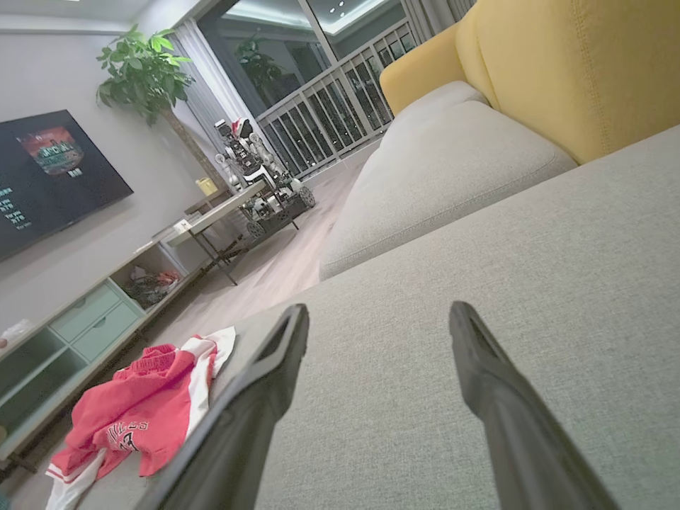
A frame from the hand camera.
### Compute the depth of the surface at (477, 436) in camera coordinates. Give it in feet.
About 0.7 ft from the camera.

### Depth comparison between the surface at (113, 265) and the surface at (126, 443): which is farther?
The surface at (113, 265), it's more distant.

### At what distance from the camera does the garment at (146, 404) appear (feet)?
I'd say 1.5 ft.

